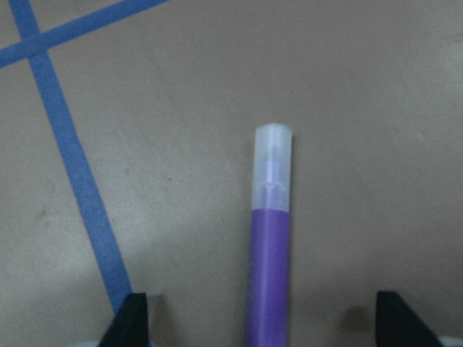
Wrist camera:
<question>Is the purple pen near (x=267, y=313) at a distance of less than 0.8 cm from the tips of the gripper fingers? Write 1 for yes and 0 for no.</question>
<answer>0</answer>
